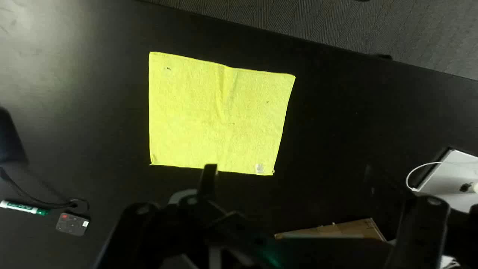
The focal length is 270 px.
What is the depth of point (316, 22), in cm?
141.6
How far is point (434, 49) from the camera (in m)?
1.53
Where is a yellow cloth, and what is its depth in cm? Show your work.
Pixel: (218, 104)
Endpoints: (149, 107), (282, 129)
Size in the image = √((282 - 149)² + (129 - 107)²) = 135 px
True size ≈ 36.6 cm
Distance = focal length × true size / size in the image = 270 × 36.6 / 135 = 73.2 cm
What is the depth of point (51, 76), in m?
0.66
